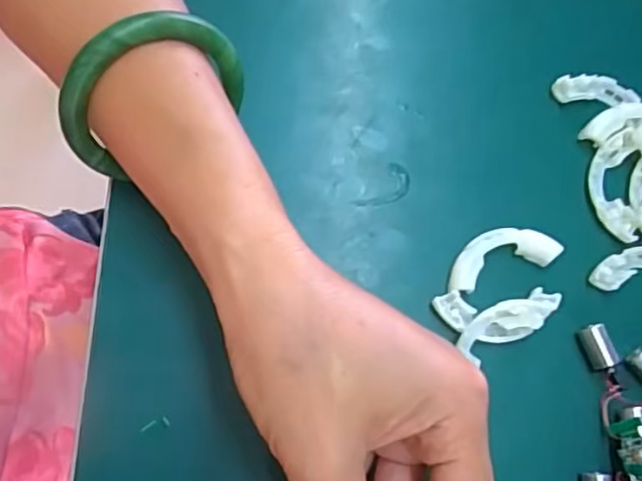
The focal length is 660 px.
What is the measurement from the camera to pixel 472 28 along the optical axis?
0.35m

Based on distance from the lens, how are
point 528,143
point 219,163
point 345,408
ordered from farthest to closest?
point 528,143 > point 219,163 > point 345,408

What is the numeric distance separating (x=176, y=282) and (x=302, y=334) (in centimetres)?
9.7

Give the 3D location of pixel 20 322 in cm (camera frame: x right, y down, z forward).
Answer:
(-16.6, 4.5, 36.3)

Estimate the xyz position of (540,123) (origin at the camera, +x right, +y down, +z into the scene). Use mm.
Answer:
(113, -60, 339)

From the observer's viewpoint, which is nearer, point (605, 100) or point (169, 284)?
point (169, 284)

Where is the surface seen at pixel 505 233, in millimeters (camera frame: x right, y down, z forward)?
(87, -3, 312)

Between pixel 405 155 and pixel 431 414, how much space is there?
0.491 ft

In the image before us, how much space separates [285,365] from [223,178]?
0.233ft

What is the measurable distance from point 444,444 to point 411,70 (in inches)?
7.70

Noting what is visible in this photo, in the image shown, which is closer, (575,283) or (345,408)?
(345,408)

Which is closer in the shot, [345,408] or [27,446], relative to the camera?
[345,408]

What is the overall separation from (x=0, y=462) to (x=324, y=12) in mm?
281

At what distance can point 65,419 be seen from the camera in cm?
37.3

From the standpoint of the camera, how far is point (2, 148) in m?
1.13

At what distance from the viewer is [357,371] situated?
0.21 metres

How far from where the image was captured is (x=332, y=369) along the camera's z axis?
21.0 centimetres

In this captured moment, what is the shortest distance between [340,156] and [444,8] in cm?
10.1

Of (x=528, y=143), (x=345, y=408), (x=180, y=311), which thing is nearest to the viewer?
(x=345, y=408)

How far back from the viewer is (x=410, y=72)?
1.101 ft

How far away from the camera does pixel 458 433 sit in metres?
0.21

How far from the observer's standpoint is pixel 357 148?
12.77 inches

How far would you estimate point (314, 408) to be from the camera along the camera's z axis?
0.681ft
